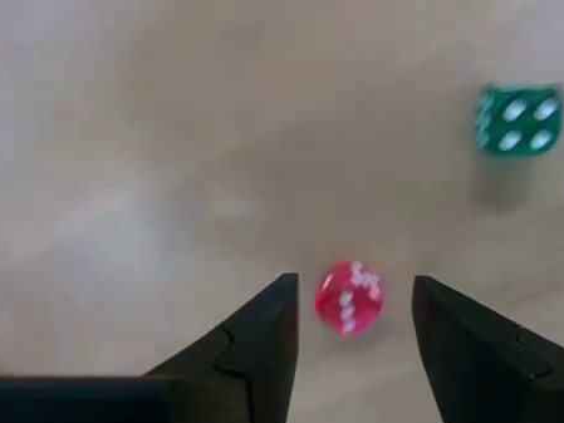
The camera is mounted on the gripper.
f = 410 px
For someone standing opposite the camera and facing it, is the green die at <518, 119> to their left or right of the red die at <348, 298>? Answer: Left
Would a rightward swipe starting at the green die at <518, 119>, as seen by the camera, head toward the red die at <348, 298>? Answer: No
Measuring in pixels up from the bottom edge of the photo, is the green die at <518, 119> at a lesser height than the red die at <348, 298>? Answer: No
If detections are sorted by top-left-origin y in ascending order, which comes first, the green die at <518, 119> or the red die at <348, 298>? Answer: The green die
